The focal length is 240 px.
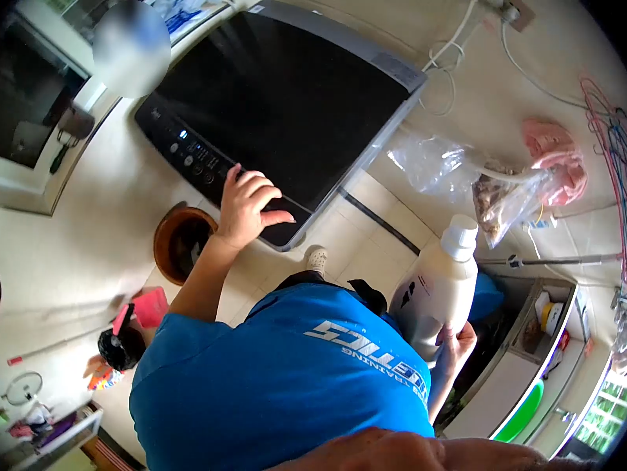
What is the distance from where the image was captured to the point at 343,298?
1.022 feet

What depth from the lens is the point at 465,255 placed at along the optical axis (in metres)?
0.317

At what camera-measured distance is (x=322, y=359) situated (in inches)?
7.96

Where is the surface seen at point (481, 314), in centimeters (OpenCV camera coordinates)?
(101.2, 45.8, 112.7)

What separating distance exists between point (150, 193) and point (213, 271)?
0.835m

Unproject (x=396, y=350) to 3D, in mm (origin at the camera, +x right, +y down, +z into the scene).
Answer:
(109, 147, 273)

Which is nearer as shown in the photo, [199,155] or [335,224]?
[199,155]

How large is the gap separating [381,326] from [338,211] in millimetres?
1072

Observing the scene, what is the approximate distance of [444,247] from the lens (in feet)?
1.099

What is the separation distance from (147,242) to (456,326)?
139.7 centimetres

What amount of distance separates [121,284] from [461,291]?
4.914 feet

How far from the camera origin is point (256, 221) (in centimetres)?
35.4

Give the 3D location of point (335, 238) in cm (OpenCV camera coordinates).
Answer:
(12.2, 1.8, 133.7)

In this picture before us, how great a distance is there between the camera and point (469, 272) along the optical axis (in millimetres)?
320

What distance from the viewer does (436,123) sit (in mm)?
660

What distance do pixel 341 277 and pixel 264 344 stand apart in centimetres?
114.3

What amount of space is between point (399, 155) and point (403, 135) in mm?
83

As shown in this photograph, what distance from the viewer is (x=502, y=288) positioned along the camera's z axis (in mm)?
1115

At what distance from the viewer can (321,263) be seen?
131.3cm
